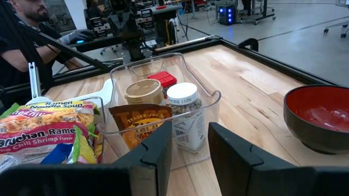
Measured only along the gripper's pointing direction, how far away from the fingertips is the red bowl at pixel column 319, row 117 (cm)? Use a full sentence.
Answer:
The fingertips would draw even with the red bowl at pixel column 319, row 117 after a forward move of 14.1 centimeters.
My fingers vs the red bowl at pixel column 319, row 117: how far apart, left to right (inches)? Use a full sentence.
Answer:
Centering the tool tip on the red bowl at pixel column 319, row 117 calls for a sideways translation of 8.1 inches to the right.
